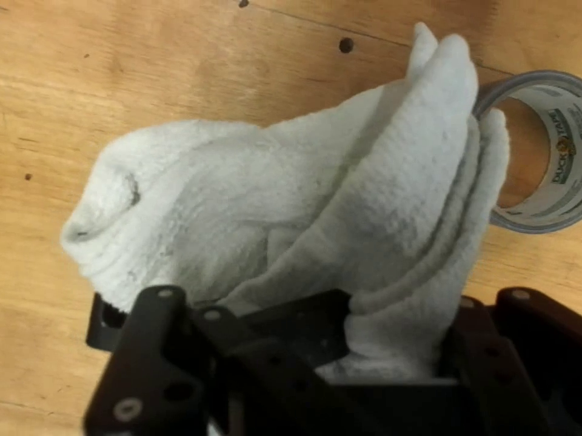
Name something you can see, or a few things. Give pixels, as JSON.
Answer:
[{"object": "towel", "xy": [280, 181]}]

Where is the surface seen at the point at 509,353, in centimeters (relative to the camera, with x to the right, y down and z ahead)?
(4.7, 2.9, 9.9)

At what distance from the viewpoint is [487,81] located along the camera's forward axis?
304 mm

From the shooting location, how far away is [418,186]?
0.457 ft

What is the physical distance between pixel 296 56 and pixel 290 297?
0.19 m

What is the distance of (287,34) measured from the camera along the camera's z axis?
286 millimetres

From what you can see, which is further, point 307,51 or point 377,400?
point 307,51

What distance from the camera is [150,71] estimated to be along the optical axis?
0.922ft

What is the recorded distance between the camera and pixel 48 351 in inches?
11.94

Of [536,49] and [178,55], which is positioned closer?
[178,55]

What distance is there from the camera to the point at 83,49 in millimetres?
275

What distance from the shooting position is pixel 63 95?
10.94 inches

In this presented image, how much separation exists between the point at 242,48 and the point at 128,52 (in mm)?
72

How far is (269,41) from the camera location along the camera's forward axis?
285 millimetres

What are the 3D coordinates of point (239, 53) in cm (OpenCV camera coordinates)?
(-3.4, -10.6, 28.5)

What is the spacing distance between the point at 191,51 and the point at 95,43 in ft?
0.20

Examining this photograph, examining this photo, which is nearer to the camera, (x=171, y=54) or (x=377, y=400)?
(x=377, y=400)

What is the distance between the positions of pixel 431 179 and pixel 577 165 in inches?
7.99
